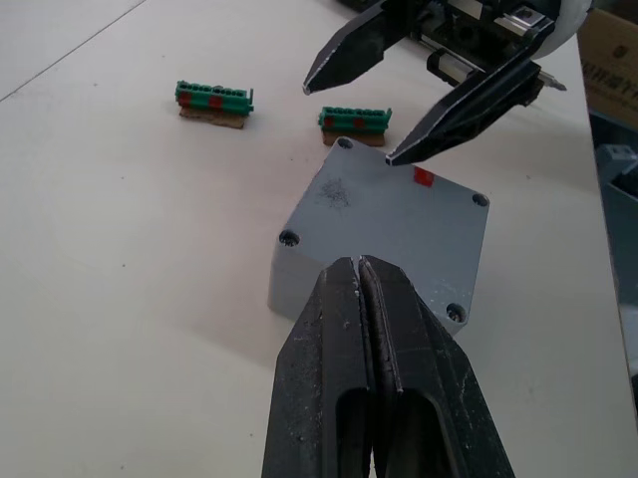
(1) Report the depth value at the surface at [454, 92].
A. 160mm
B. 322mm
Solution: A.
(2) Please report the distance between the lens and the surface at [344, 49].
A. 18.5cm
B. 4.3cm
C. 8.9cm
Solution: A.
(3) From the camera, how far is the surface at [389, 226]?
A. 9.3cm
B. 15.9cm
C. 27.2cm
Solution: B.
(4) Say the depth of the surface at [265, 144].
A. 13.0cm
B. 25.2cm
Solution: B.
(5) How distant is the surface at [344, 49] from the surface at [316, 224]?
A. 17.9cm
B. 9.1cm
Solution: B.
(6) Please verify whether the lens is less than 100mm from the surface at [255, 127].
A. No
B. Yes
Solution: A.
